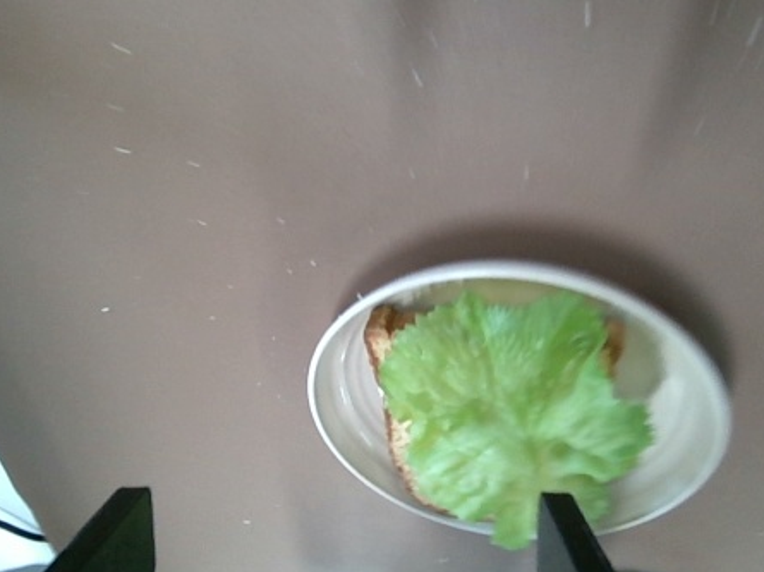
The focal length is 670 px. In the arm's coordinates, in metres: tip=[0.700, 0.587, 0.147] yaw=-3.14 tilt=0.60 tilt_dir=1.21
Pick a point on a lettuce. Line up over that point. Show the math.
Lettuce: pixel (512, 399)
Spot straight below the gripper: (448, 193)
Error right in the image ≈ 0.038 m
Error up in the image ≈ -0.062 m
Image right, in the arm's axes = (cos(yaw), sin(yaw)) = (cos(-3.14), sin(-3.14)) = (-1.000, -0.002)
Image up, in the arm's axes = (-sin(yaw), cos(yaw)) = (0.002, -1.000)
Move = error right · image right + error up · image up = 0.038 · (-1.000, -0.002) + (-0.062) · (0.002, -1.000) = (-0.038, 0.062) m
New position = tip + move = (0.700, 0.587) + (-0.038, 0.062) = (0.662, 0.649) m
Length of the move = √((-0.038)² + 0.062²) = 0.073 m
Lined up already (within 0.02 m)? 0.073 ≥ 0.02, so no
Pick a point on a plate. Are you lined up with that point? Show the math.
Plate: pixel (345, 430)
Spot straight below the gripper: (448, 193)
Error right in the image ≈ -0.044 m
Error up in the image ≈ -0.139 m
Image right, in the arm's axes = (cos(yaw), sin(yaw)) = (cos(-3.14), sin(-3.14)) = (-1.000, -0.002)
Image up, in the arm's axes = (-sin(yaw), cos(yaw)) = (0.002, -1.000)
Move = error right · image right + error up · image up = -0.044 · (-1.000, -0.002) + (-0.139) · (0.002, -1.000) = (0.044, 0.139) m
New position = tip + move = (0.700, 0.587) + (0.044, 0.139) = (0.744, 0.726) m
Length of the move = √(0.044² + 0.139²) = 0.146 m
Lined up (within 0.02 m)? 0.146 ≥ 0.02, so no
